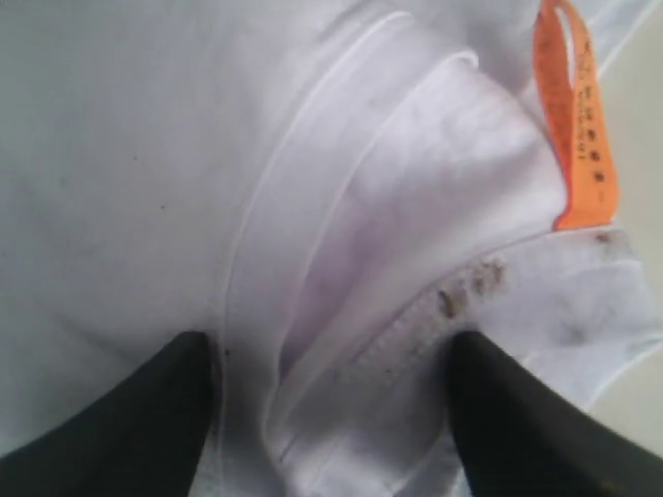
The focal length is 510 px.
depth of the collar at x=363, y=311	11.0 cm
d(the orange tag at x=570, y=123, the collar at x=363, y=311)	6.1 cm
sensor-to-orange tag at x=570, y=123 distance	11.3 cm
viewer distance to the surface at x=65, y=295	12.0 cm
